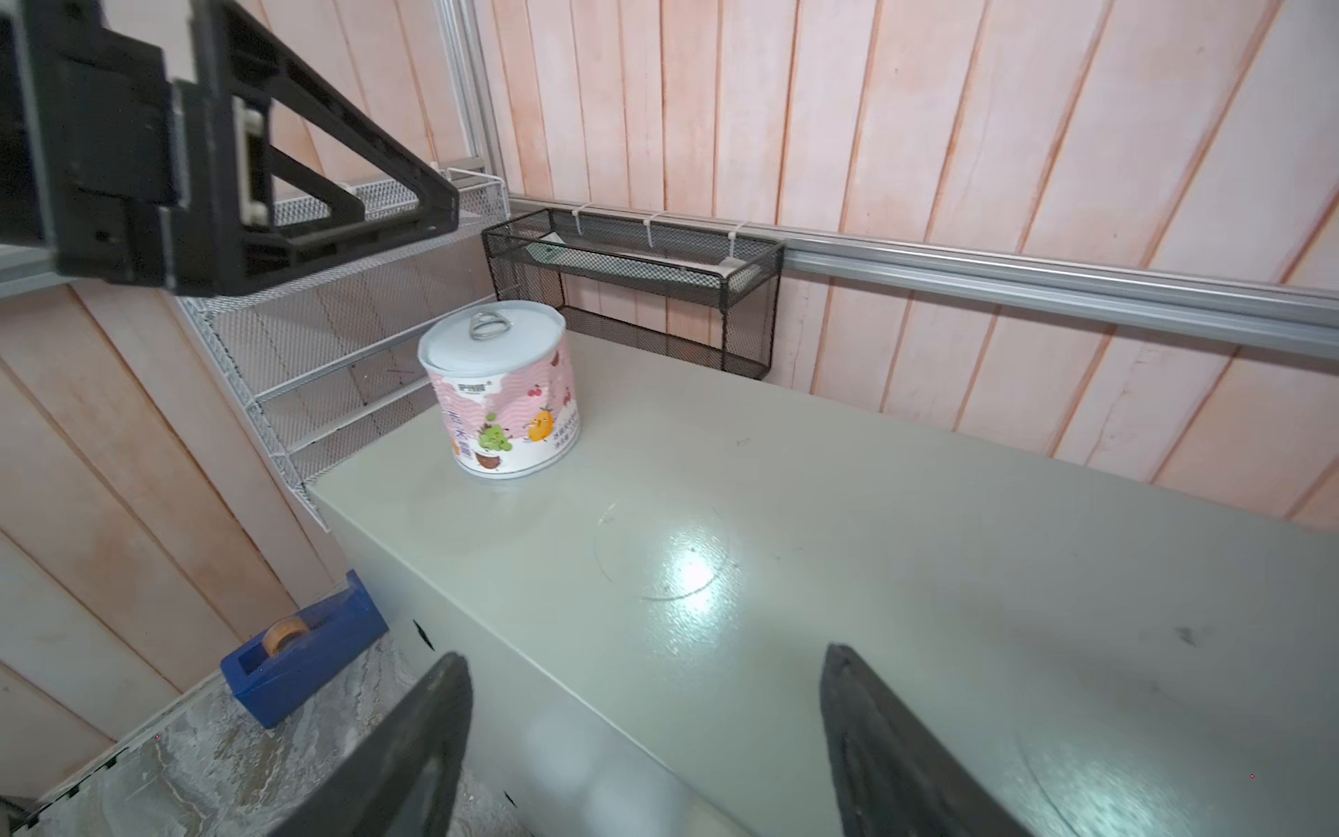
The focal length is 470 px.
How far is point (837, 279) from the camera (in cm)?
47.7
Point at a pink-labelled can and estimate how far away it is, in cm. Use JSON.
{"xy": [501, 392], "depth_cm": 22.0}
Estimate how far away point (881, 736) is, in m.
0.071
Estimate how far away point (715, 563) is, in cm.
19.6
